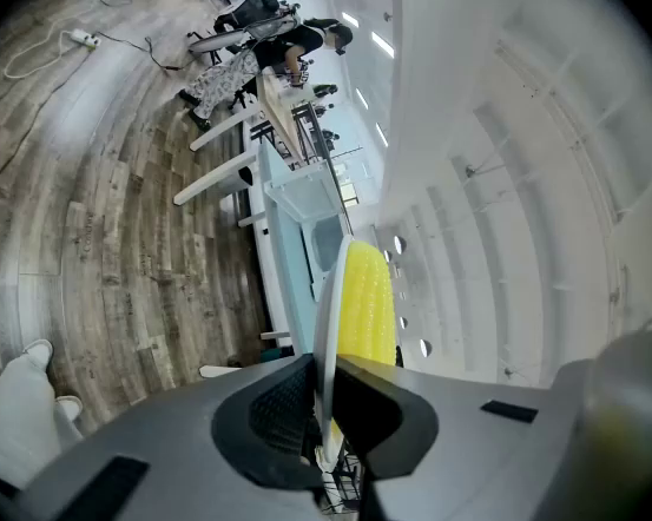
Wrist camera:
Can you tell how far the spot at (453, 152) is from the camera? Reply in plain English.
Seen from the camera, the spot at (453, 152) lies at a depth of 3.124 m.
Is the spot at (216, 336) more remote from the camera than the spot at (305, 195)? (yes/no)
Yes
the depth at the spot at (224, 341)? Reply in plain English.
From the viewpoint of this photo, the spot at (224, 341) is 1.086 m away.
